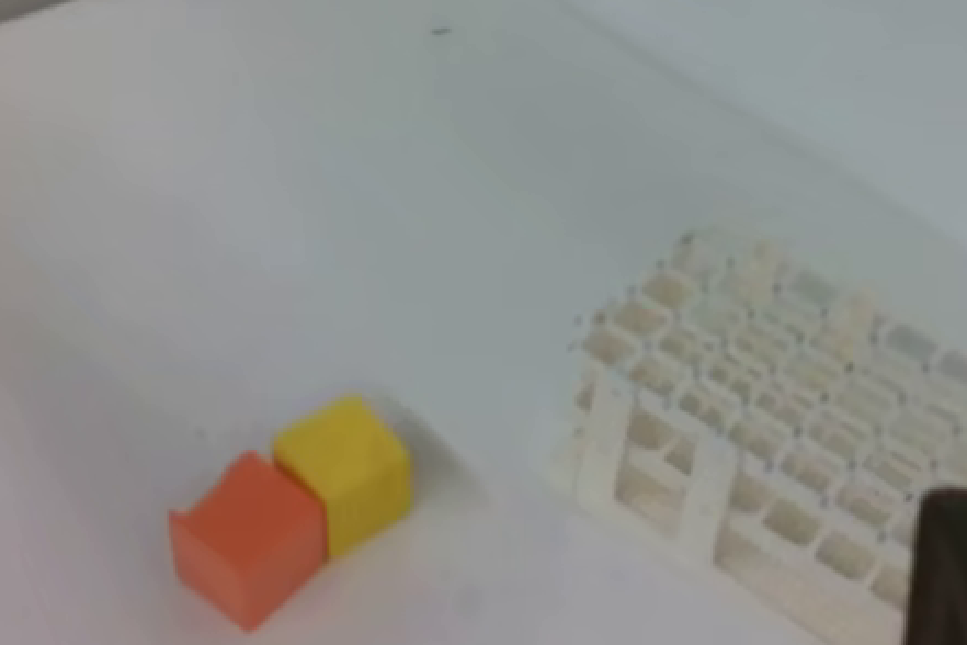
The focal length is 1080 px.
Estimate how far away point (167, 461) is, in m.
0.470
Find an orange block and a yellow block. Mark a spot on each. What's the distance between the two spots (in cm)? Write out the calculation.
Orange block: pixel (253, 542), depth ≈ 40.3 cm
Yellow block: pixel (340, 450), depth ≈ 43.8 cm
Gap across the image ≈ 3.5 cm
Depth gap = 43.8 − 40.3 = 3.5 cm
Total distance = √(gap across the image² + depth gap²) = √(3.5² + 3.5²) = 4.9 cm
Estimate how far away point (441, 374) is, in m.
0.514
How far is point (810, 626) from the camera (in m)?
0.422
